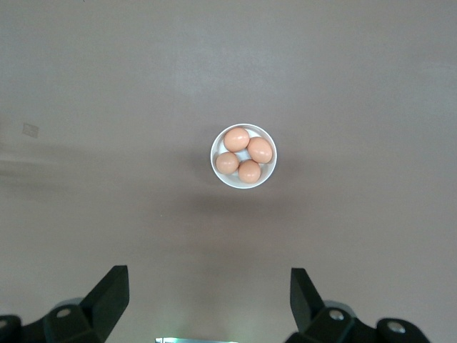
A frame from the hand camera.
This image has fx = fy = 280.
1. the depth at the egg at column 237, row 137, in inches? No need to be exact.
Roughly 19in
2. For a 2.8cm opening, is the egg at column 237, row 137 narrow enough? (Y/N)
N
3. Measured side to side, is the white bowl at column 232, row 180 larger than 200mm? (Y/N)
N
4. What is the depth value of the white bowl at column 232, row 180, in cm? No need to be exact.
Roughly 51cm
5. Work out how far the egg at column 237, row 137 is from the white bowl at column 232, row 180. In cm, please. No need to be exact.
Roughly 8cm
